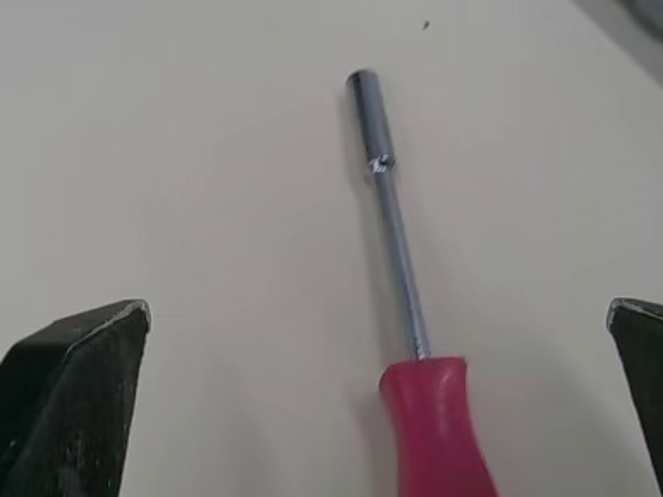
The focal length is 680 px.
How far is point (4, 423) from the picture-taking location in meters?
0.062

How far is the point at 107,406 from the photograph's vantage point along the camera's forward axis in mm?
82

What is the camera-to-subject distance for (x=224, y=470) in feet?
0.450

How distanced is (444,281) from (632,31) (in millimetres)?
113

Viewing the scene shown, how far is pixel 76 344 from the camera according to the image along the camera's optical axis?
74 mm

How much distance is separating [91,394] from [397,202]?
0.361 ft

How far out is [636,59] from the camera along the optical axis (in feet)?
0.681

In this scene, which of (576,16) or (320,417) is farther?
(576,16)

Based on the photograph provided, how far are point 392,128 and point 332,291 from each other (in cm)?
5.4

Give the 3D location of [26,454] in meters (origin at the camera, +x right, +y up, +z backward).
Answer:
(-0.028, -0.019, -0.060)

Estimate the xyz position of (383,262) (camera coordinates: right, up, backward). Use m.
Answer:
(0.013, -0.004, -0.168)

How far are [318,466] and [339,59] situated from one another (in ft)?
0.392

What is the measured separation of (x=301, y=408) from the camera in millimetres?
148

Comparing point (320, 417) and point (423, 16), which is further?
point (423, 16)

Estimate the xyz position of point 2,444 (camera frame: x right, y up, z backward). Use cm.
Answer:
(-3.0, -1.8, -6.0)

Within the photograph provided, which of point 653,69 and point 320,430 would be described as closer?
point 320,430

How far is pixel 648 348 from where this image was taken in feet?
0.298

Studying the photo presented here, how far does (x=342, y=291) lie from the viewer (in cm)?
16.3

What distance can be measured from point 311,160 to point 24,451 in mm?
131

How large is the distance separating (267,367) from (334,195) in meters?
0.051

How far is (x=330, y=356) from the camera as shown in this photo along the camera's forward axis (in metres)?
0.154
